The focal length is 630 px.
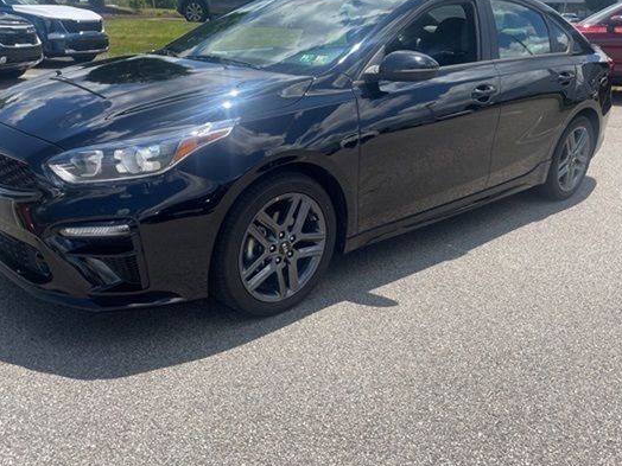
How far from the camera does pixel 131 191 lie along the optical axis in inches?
104

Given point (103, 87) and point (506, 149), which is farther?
point (506, 149)

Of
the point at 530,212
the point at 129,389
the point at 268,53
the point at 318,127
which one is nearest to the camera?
the point at 129,389

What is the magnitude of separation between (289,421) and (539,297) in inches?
71.1

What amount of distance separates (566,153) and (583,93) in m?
0.49

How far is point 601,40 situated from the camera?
1024 cm

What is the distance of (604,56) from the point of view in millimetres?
5404

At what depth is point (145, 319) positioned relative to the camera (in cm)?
317

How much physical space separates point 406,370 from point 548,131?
2.68 m

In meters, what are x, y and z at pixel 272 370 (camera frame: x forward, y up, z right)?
(2.81, -0.61, -0.17)

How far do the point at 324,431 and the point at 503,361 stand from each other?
1.00m

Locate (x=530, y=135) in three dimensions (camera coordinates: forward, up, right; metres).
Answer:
(4.53, 0.70, 1.57)

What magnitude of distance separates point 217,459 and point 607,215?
153 inches

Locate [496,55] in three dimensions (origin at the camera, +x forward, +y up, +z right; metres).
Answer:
(4.22, 1.19, 1.24)

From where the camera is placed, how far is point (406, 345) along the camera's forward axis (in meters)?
3.04

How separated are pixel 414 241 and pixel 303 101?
158cm

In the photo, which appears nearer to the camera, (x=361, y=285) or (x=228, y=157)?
(x=228, y=157)

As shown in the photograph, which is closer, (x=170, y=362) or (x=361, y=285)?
(x=170, y=362)

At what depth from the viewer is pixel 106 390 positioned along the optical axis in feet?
8.56

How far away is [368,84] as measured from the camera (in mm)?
3363

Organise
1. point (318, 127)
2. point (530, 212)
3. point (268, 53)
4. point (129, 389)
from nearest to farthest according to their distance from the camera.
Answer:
point (129, 389), point (318, 127), point (268, 53), point (530, 212)

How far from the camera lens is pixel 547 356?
302 cm

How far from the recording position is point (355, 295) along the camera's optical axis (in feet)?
11.5
